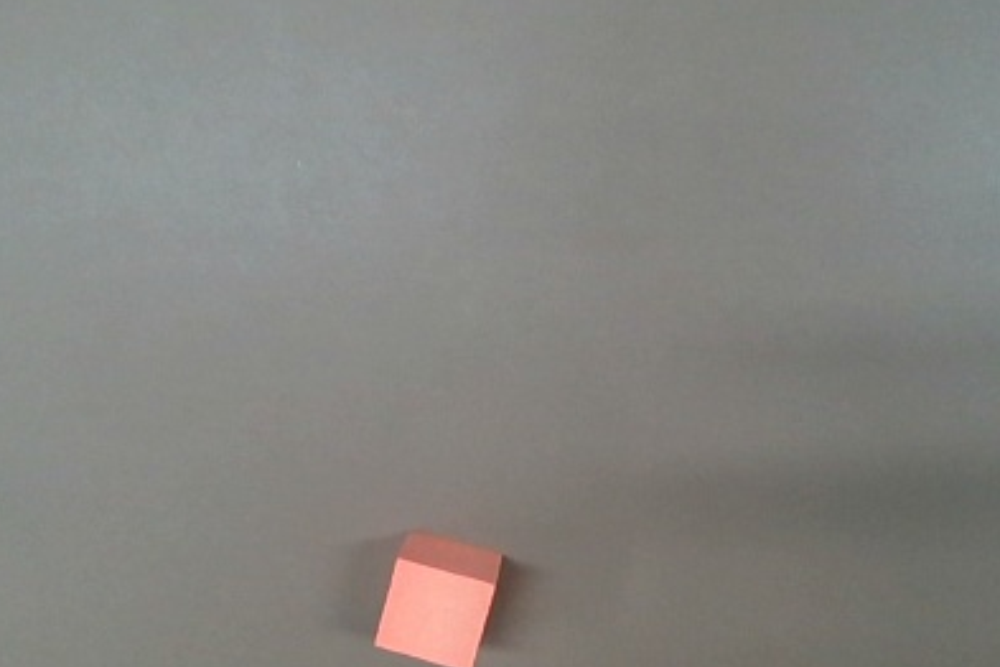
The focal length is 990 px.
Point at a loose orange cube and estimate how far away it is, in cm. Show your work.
Pixel: (438, 602)
Endpoints: (423, 659), (454, 541)
Size in the image = √((454 - 423)² + (659 - 541)²) = 122 px
Physical size ≈ 7.6 cm
Depth = focal length · physical size / size in the image = 990 · 7.6 / 122 = 61.7 cm
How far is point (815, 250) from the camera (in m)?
0.60
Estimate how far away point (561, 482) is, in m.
0.64
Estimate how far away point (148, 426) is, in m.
0.66
